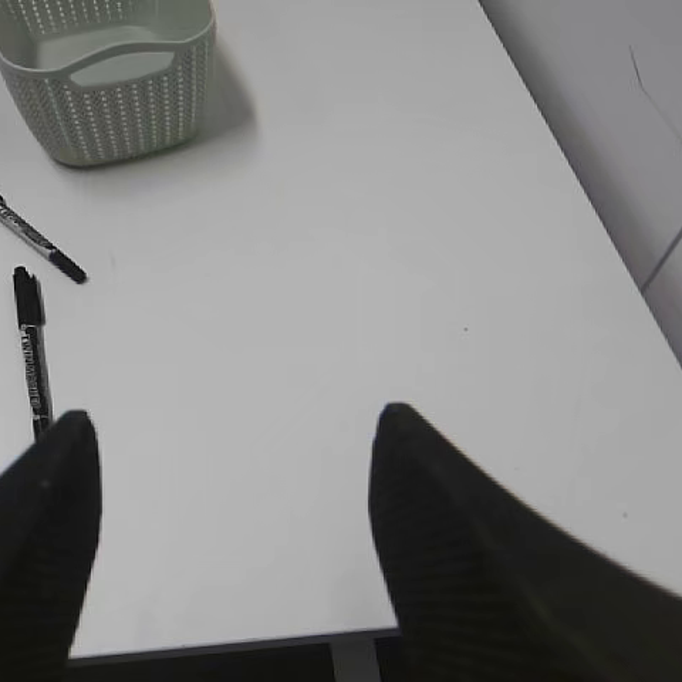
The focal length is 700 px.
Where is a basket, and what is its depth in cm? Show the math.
Position in the image: (107, 77)
Endpoints: (6, 83), (208, 83)
Apparent size = 208 - 6 = 202 px
Physical size ≈ 13.3 cm
Distance = focal length × physical size / apparent size = 700 × 13.3 / 202 = 46.1 cm
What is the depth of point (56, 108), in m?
0.460
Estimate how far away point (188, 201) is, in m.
0.491
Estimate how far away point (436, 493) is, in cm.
9.0
